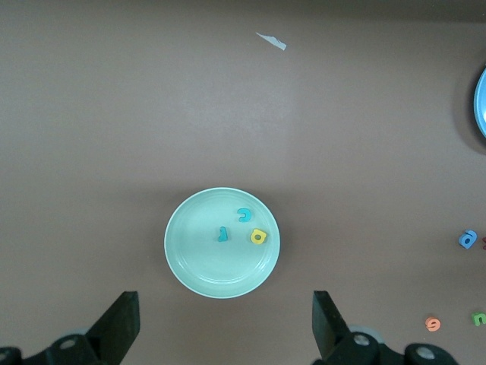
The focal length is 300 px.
Operator: From the tips of the fingers, how far is it to the green plate located at (190, 266) in centimeters? Reply in plain English.
Robot: Straight-line range from the fingertips to the green plate located at (190, 266): 37.5 centimeters.
